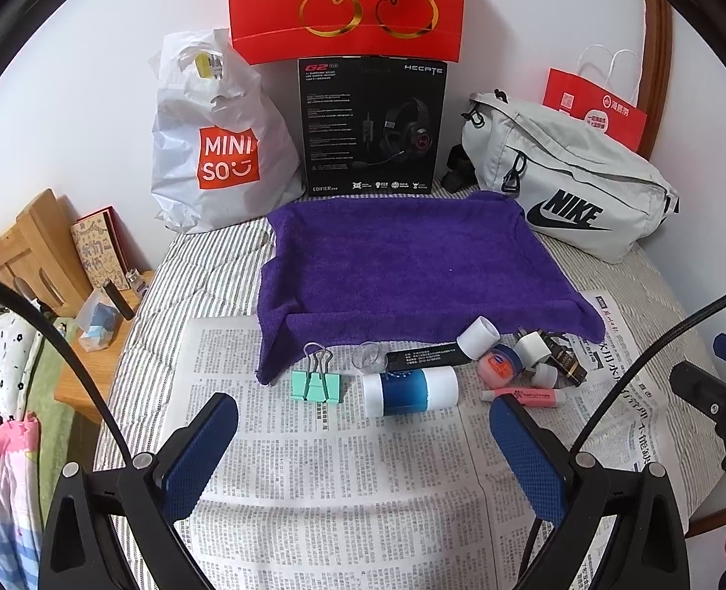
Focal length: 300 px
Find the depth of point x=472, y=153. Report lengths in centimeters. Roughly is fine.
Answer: 45 cm
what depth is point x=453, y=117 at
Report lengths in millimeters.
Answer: 473 mm
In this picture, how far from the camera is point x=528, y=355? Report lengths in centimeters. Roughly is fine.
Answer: 25 cm
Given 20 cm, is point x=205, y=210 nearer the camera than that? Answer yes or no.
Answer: no
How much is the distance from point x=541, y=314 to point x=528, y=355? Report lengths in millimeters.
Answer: 52 mm
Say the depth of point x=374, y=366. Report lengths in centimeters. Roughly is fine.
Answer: 27 cm
